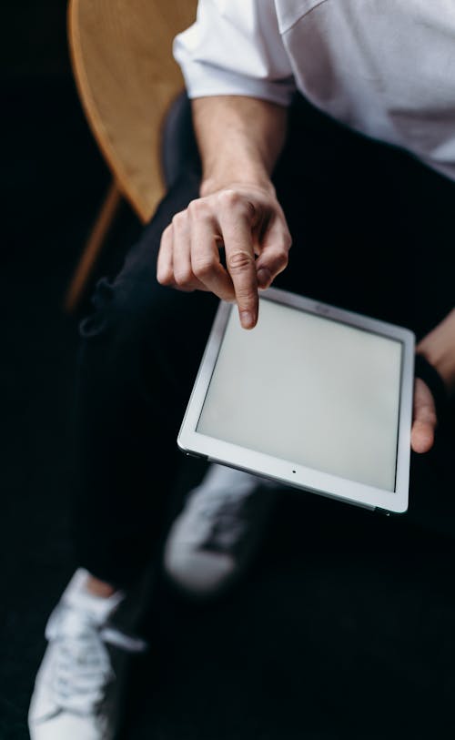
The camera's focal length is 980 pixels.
Prompt: Width of the white sneaker located at (x=217, y=531) greater than 3 inches? Write 1 for yes and 0 for no.
Response: 1

Prompt: Width of the white tablet computer located at (x=307, y=400) greater than 3 inches? Write 1 for yes and 0 for no.
Response: 1

Prompt: Can you tell me which is farther away, the white sneaker located at (x=217, y=531) or the black wristband located at (x=432, y=383)?
Response: the white sneaker

